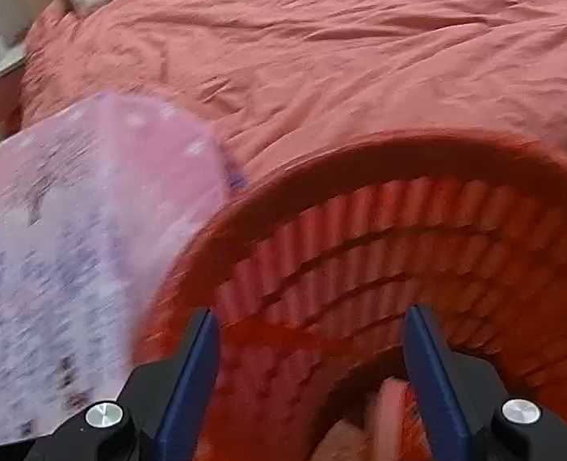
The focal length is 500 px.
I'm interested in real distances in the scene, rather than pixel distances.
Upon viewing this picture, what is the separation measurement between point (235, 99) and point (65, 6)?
1.380m

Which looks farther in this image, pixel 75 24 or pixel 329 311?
pixel 75 24

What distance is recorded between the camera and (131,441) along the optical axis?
77 mm

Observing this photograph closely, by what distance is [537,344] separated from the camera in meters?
0.325

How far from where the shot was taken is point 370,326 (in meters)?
0.392

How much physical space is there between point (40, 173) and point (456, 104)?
0.575 m

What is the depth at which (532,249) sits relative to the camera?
29.5 cm

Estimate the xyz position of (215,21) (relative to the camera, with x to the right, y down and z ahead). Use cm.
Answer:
(-19.0, -55.8, 125.3)

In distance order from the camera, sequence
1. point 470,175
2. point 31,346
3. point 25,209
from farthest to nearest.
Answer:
1. point 25,209
2. point 470,175
3. point 31,346

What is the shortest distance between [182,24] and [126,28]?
23.9 cm

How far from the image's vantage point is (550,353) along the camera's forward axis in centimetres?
31.1

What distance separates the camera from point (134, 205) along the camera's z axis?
34.4 centimetres

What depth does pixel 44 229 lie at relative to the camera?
32.7 cm

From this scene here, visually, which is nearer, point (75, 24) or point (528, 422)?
point (528, 422)

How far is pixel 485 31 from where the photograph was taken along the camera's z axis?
33.70 inches

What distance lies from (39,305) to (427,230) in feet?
0.855

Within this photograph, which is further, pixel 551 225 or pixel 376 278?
pixel 376 278

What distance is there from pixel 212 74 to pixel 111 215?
756mm

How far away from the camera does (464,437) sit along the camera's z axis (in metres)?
0.072

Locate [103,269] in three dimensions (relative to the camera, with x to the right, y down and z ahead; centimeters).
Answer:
(-10.6, 2.4, 28.2)

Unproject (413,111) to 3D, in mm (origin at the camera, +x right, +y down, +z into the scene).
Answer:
(195, -178, 714)

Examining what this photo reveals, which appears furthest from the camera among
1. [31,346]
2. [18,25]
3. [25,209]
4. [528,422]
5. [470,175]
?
[18,25]

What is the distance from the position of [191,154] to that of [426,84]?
442mm
